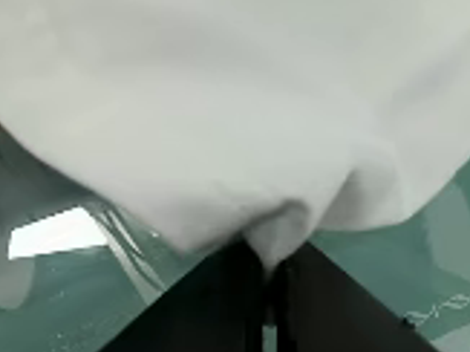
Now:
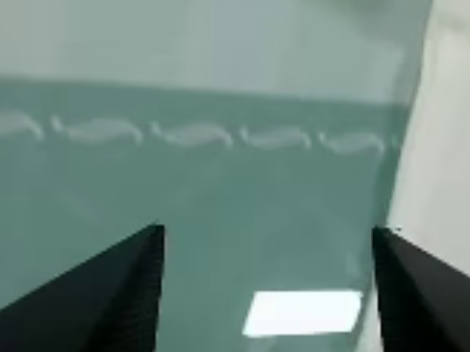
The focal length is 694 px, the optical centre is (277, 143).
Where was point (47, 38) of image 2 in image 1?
out of view
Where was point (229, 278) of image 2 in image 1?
out of view
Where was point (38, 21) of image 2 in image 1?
out of view
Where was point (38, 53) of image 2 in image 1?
out of view
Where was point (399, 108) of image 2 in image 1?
out of view
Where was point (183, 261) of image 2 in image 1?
out of view
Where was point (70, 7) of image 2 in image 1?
out of view
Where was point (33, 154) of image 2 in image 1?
out of view
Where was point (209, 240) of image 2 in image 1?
out of view
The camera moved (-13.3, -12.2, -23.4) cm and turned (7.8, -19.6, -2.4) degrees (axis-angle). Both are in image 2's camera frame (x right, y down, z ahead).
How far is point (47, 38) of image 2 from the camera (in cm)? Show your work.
Match in image 1: out of view, so can't triangulate
Depth ≈ 23.4 cm
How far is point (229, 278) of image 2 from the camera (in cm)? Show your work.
Match in image 1: out of view, so can't triangulate
Depth ≈ 29.2 cm
